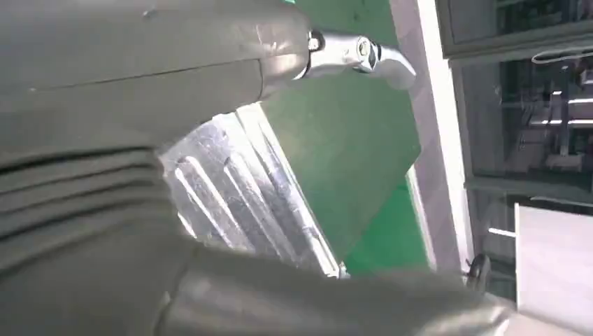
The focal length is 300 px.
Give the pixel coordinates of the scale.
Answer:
(238, 189)

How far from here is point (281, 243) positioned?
350mm

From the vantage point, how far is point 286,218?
0.351 meters

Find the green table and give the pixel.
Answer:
[342, 133]

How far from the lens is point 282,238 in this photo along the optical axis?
351 millimetres
